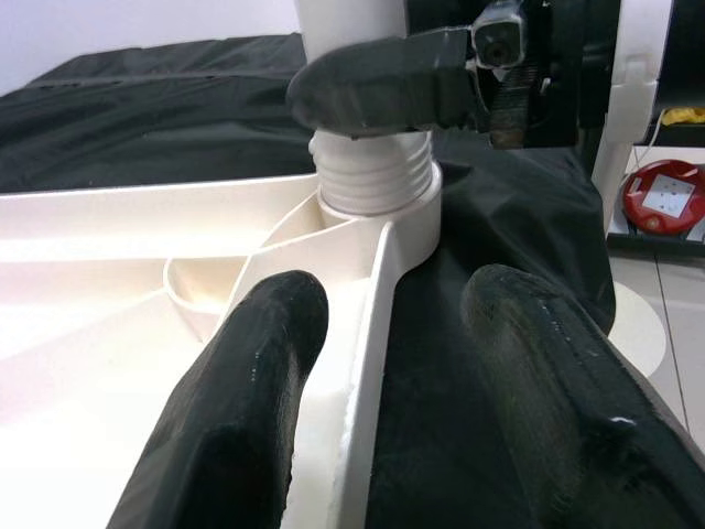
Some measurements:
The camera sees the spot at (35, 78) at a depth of 19.9 inches.
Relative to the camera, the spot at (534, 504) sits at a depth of 2.7 inches.
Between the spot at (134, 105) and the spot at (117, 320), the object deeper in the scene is the spot at (134, 105).
